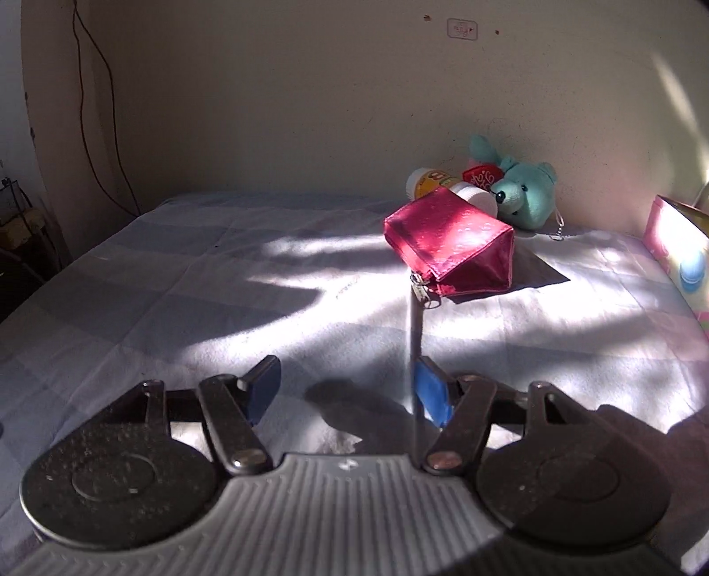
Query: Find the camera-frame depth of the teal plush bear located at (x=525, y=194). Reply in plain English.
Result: 0.298 meters or so.
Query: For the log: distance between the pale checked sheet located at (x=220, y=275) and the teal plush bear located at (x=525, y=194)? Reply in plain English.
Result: Best guess: 0.301 meters.
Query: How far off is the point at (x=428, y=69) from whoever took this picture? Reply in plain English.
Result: It's about 0.301 meters away.
